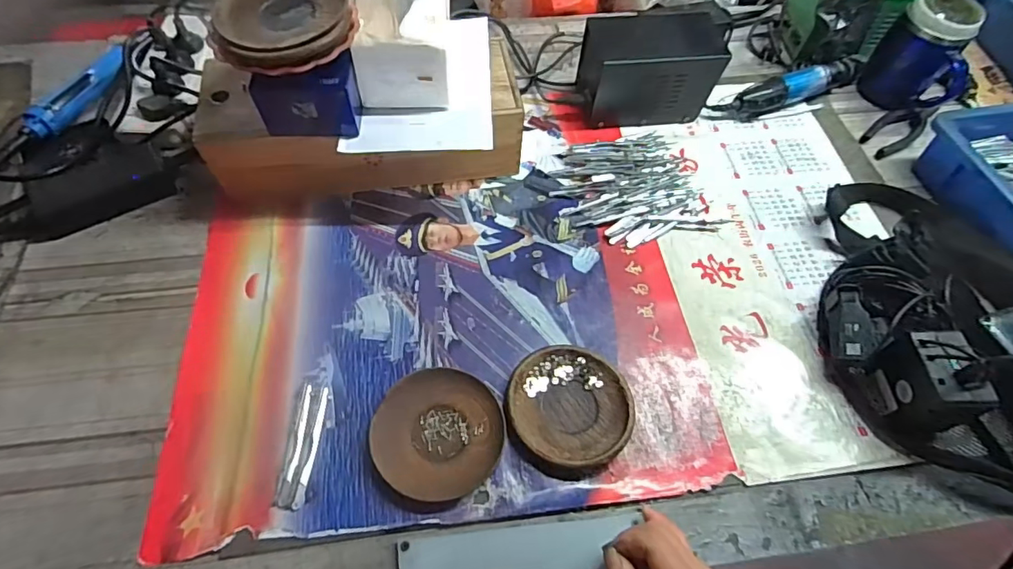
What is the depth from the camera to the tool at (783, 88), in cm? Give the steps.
Opposite edges: (707, 117), (863, 62)
True span across the line of sight ≈ 23.0 cm
Apparent span = √((863 − 707)² + (117 − 62)²) = 165 px
Focal length ≈ 520 px
Distance from the camera = focal length × true span ÷ apparent span = 520 × 23.0 ÷ 165 = 72.5 cm
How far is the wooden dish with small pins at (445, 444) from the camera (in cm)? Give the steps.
Opposite edges: (368, 433), (505, 433)
True span across the line of sight ≈ 12.4 cm
Apparent span = 505 − 368 = 137 px
Distance from the camera = focal length × true span ÷ apparent span = 520 × 12.4 ÷ 137 = 47.1 cm
